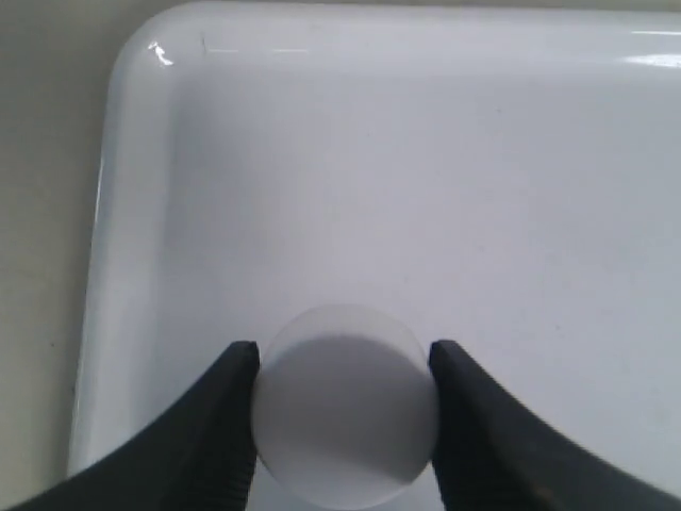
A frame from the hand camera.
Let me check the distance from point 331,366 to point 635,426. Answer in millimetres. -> The distance from point 331,366 to point 635,426 is 114 millimetres.
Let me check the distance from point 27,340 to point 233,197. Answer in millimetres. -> The distance from point 27,340 to point 233,197 is 82 millimetres.
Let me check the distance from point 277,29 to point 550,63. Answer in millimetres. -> The distance from point 277,29 to point 550,63 is 91 millimetres.
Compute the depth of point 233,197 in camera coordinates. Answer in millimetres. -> The distance from the camera to point 233,197 is 173 millimetres.
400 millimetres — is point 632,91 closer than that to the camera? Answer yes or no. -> yes
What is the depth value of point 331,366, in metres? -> In this image, the depth of point 331,366 is roughly 0.100 metres.
